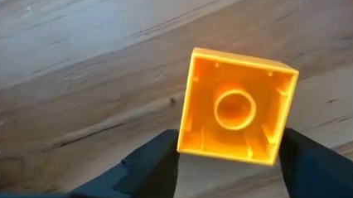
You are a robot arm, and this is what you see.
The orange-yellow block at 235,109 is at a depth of 3.3 inches.
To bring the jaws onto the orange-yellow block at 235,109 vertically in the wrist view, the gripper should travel 0.9 inches up.
